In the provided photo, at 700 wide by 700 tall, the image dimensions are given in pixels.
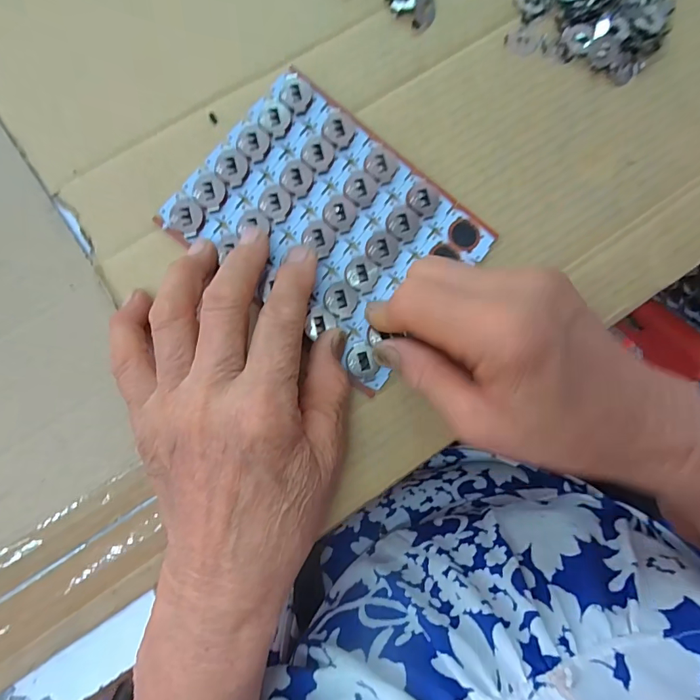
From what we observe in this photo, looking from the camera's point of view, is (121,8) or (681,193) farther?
(121,8)

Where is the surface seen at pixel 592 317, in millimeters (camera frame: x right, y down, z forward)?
(101, -13, 182)

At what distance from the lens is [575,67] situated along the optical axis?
0.844 feet

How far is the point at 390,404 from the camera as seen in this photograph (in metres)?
0.236

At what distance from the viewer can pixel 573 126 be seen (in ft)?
0.843

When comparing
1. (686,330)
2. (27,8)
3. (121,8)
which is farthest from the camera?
(686,330)

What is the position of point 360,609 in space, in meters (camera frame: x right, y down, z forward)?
(0.006, 0.147, 0.248)

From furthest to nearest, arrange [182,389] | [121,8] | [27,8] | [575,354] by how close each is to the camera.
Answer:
1. [121,8]
2. [27,8]
3. [182,389]
4. [575,354]

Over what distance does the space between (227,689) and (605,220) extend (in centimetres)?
30.2

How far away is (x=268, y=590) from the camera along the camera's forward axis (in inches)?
7.17

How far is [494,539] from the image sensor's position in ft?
0.835

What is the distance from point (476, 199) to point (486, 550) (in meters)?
0.201

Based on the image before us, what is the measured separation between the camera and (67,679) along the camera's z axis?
213 mm

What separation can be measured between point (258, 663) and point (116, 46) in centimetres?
36.6

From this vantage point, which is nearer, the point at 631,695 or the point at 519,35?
the point at 631,695

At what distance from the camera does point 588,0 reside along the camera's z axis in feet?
0.835

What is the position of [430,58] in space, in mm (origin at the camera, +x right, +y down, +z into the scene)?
(47, -170, 254)

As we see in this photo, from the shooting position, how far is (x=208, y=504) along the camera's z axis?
17.6 cm

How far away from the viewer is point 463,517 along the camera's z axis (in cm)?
28.5

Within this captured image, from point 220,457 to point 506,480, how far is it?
0.245 meters

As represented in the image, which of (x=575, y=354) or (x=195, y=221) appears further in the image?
(x=195, y=221)

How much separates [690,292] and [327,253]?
53.3 centimetres

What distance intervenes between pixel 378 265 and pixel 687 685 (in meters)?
0.221
